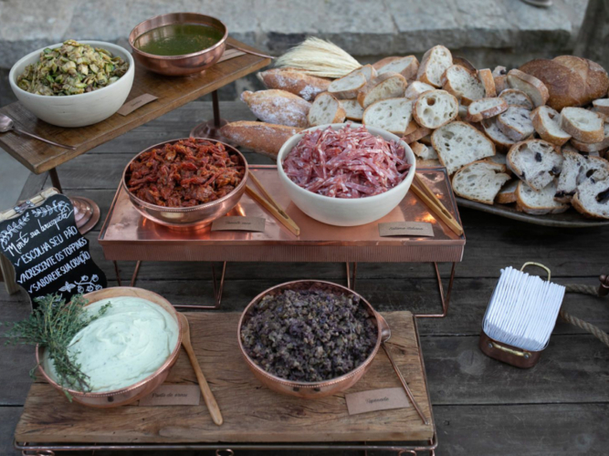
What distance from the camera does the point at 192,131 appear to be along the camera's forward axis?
9.06 feet

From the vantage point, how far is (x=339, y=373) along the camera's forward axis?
54.1 inches

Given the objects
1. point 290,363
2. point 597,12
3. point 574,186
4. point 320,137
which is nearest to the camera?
point 290,363

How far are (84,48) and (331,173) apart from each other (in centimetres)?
105

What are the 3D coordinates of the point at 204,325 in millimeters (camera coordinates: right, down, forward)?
(-308, 298, 1639)

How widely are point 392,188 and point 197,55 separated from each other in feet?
3.31

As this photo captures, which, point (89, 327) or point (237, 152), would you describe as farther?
point (237, 152)

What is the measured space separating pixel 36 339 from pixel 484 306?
149cm

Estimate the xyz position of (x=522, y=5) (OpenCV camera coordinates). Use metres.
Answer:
(1.75, -1.79, 4.36)

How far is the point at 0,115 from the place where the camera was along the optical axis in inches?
74.9

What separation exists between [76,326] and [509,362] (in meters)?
1.33

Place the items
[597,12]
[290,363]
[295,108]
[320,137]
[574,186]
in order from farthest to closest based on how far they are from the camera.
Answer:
[597,12] → [295,108] → [574,186] → [320,137] → [290,363]

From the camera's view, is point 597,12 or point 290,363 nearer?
point 290,363

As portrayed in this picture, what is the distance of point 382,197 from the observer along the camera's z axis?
160cm

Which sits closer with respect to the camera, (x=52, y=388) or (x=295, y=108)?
(x=52, y=388)

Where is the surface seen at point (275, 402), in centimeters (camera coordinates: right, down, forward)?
(-8, 47, 144)

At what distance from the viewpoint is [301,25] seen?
4.04m

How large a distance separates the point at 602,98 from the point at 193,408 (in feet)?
7.01

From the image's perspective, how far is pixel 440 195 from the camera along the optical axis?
1.90 meters

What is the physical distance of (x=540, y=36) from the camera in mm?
4147

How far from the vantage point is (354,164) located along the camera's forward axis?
1669 mm

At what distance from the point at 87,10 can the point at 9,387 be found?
11.3 ft

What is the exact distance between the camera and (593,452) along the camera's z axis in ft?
5.09
